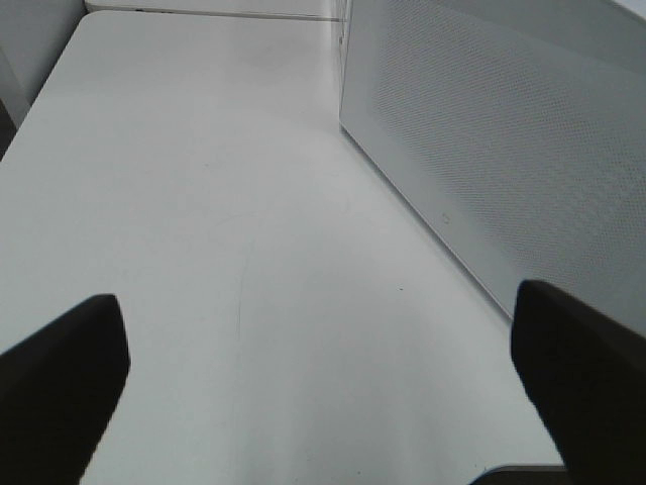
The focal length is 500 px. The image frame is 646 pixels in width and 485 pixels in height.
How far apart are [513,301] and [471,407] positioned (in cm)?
8.7

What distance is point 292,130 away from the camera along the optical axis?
0.544 meters

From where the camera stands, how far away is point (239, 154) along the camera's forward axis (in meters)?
0.516

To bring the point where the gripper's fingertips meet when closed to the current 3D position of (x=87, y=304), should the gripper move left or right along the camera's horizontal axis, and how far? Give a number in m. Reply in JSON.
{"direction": "left", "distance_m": 0.051}

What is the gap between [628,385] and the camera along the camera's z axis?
8.2 cm

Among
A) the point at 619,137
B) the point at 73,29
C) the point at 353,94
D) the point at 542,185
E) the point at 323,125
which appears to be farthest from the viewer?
the point at 73,29

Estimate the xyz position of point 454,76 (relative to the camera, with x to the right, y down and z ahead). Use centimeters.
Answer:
(9.6, -10.3, 35.8)

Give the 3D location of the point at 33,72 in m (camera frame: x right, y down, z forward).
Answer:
(-0.329, -0.169, 0.575)

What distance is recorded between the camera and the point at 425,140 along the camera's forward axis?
41.5cm

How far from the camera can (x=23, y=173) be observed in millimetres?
485

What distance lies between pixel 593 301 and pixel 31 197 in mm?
468

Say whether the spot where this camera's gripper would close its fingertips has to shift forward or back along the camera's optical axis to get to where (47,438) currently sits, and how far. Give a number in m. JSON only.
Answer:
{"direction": "back", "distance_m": 0.032}

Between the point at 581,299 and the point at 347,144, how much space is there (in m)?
0.285

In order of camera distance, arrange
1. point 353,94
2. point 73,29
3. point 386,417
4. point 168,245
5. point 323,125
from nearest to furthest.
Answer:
point 386,417, point 168,245, point 353,94, point 323,125, point 73,29

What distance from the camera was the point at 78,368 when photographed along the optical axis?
0.326 feet

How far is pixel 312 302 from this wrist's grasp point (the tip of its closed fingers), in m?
0.287

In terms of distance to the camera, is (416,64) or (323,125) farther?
(323,125)

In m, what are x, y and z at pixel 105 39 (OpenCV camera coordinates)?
(-0.275, -0.230, 0.641)

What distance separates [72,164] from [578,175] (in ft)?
1.463

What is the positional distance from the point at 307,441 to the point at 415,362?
0.099 m

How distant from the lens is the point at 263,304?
1.320 feet

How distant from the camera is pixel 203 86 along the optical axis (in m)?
0.588

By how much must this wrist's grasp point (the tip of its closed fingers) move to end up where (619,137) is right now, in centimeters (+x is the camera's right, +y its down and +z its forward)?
(15.5, -7.5, 14.2)

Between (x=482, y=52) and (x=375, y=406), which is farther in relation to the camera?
(x=375, y=406)

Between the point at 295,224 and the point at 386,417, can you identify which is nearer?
the point at 386,417

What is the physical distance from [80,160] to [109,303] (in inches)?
17.34

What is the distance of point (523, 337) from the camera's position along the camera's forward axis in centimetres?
11.8
